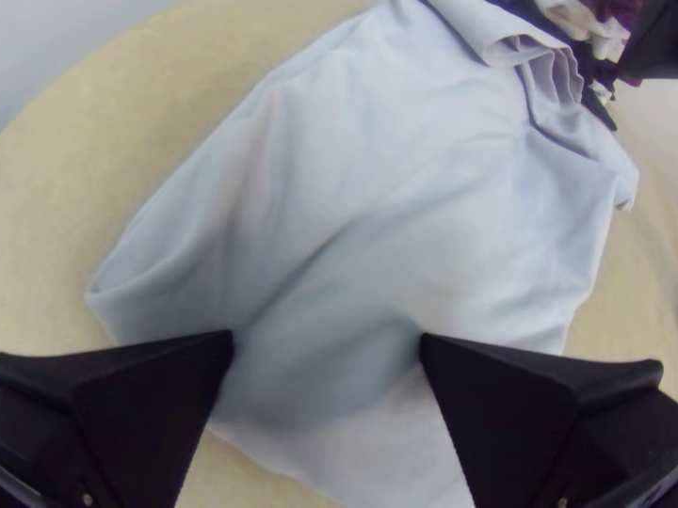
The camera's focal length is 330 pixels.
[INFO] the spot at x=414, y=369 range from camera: 4.3 inches.
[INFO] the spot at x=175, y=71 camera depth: 4.5 inches.
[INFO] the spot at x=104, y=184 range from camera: 3.7 inches.
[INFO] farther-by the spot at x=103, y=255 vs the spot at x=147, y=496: 1.6 inches.
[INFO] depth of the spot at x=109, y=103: 4.1 inches.
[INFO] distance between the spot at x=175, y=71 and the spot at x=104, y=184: 2.4 inches.
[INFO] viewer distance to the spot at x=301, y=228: 4.3 inches.
